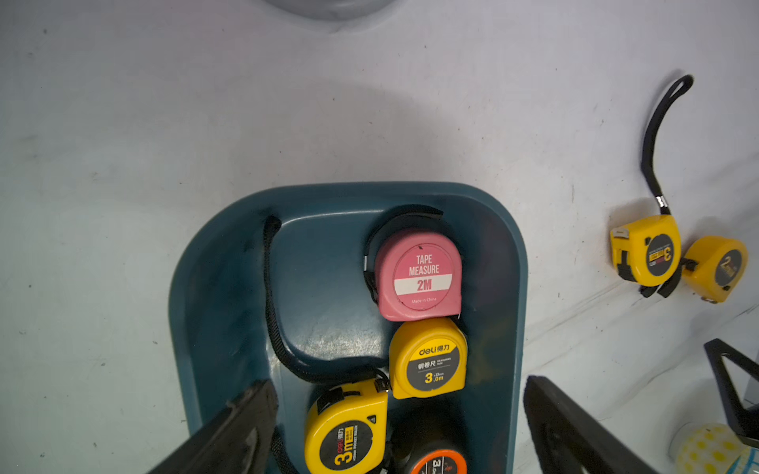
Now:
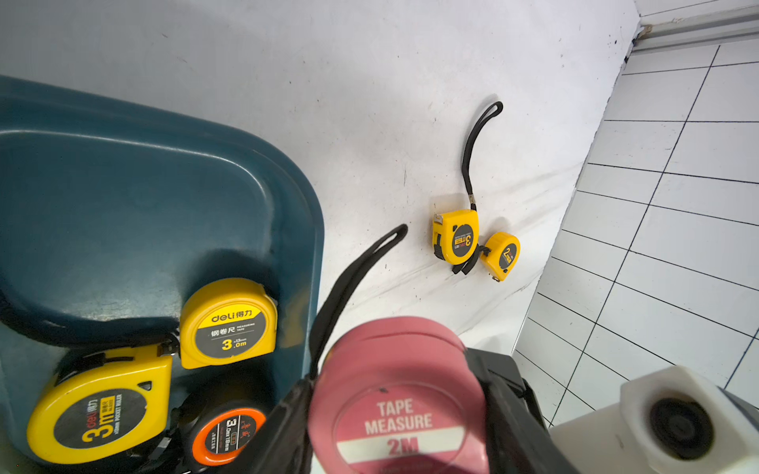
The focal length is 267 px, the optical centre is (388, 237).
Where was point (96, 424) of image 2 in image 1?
[342, 450]
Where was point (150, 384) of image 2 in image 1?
[374, 418]
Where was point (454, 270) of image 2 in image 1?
[645, 293]
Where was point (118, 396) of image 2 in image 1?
[355, 427]
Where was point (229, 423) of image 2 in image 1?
[435, 463]
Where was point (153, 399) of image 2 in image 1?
[377, 431]
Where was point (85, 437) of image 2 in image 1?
[336, 461]
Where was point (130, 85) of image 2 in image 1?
[350, 168]
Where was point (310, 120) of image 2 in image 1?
[477, 158]
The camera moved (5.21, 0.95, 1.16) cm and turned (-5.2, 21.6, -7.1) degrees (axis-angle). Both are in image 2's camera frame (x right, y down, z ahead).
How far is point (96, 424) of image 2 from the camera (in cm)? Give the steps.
Same point in image 1: (342, 450)
Lens distortion: small, but non-square pixels can throw off triangulation
Depth by eye ≈ 14.4 cm
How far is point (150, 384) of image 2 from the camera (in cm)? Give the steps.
Same point in image 1: (374, 418)
Lens distortion: small, but non-square pixels can throw off triangulation
Depth by eye ≈ 15.5 cm
